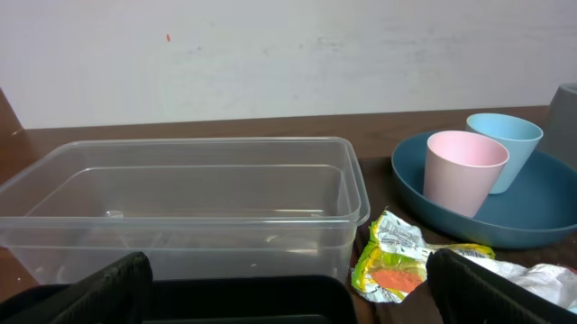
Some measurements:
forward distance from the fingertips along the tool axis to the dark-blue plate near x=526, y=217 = 19.7 centimetres.
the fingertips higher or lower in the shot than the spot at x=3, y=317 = Higher.
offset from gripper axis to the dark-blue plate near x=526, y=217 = 26.6 centimetres right and 12.7 centimetres down.
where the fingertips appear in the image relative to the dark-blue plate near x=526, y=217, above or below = Below.
